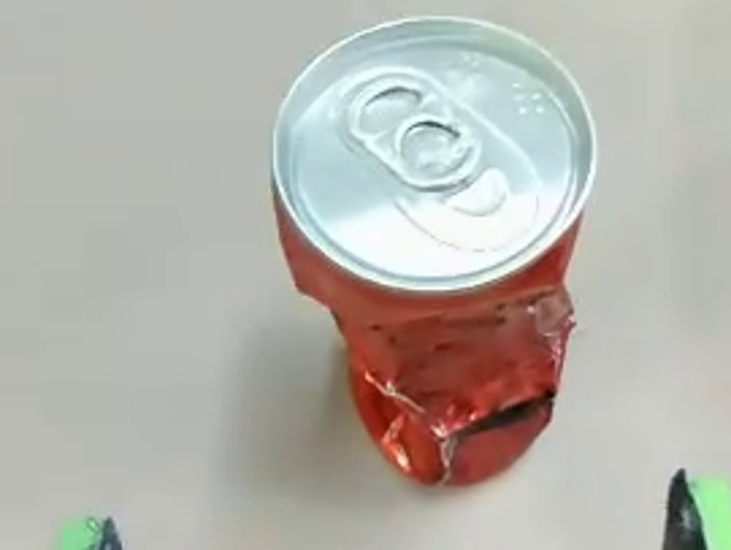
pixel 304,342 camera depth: 10.5 in
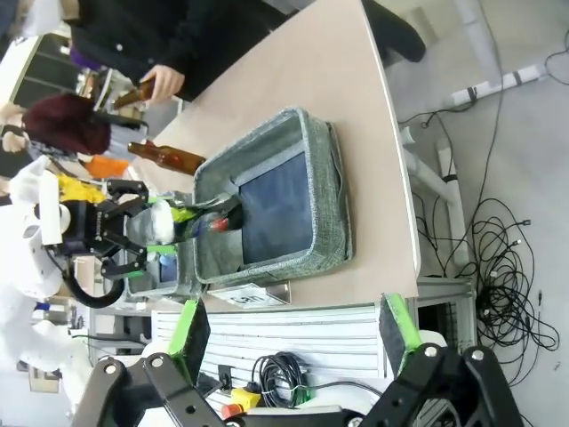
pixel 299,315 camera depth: 26.2 in
